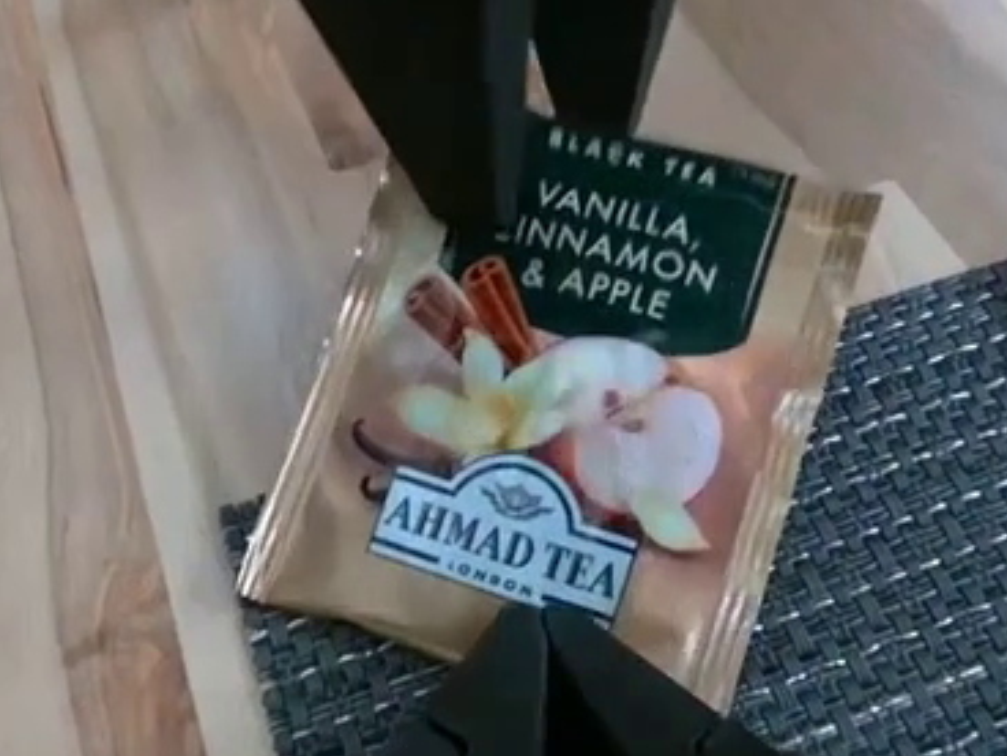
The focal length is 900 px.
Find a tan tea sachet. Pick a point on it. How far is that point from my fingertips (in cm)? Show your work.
Where the fingertips would meet: at (552, 641), depth ≈ 10.9 cm
Tan tea sachet: at (545, 450), depth ≈ 10.2 cm
Forward = object depth - fingertip depth = 10.2 - 10.9 = -0.7 cm
Right of the fingertips ≈ -0.1 cm
Down from the fingertips ≈ -2.3 cm
Distance = √(forward² + right² + down²) = √((-0.7)² + (-0.1)² + (-2.3)²) = 2.4 cm
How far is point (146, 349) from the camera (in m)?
0.12
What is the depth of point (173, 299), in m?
0.12
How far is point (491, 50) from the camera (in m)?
0.10
